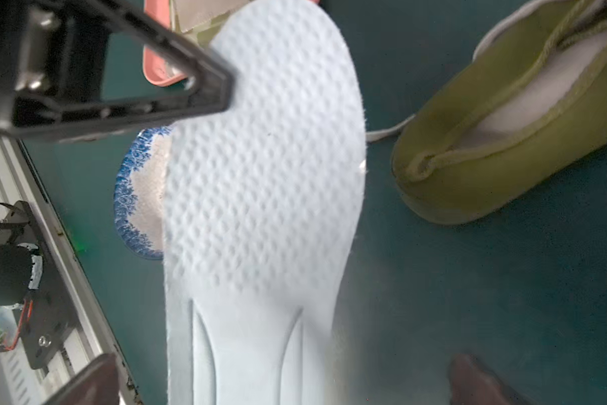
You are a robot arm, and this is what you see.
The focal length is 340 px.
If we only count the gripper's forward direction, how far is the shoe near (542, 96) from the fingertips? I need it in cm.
12.7 centimetres
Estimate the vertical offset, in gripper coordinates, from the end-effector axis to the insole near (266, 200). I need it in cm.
up by 2.1 centimetres
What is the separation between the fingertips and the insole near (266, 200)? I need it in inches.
2.4 inches
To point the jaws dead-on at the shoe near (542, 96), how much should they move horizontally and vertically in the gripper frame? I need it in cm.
right by 14.4 centimetres; up by 4.5 centimetres
